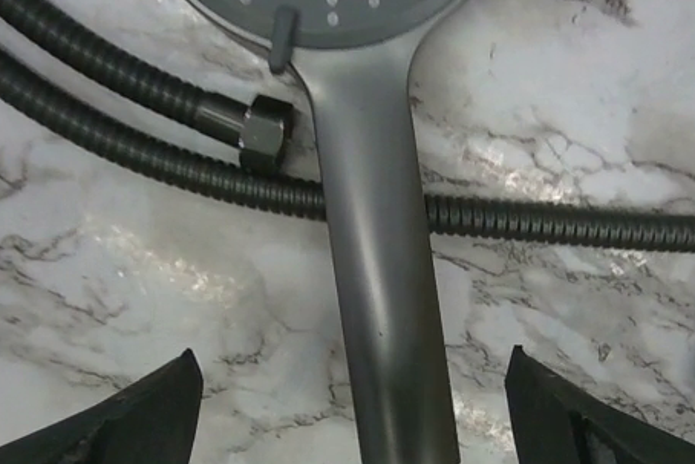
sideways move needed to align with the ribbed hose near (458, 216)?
35 millimeters right.
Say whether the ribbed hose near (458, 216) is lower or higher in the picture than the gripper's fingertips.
Higher.
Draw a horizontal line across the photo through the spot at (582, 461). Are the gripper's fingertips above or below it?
Above.
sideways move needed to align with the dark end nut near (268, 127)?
27 millimeters left.
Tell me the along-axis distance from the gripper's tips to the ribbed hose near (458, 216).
72 millimeters.
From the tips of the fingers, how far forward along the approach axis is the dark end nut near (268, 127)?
78 millimeters.
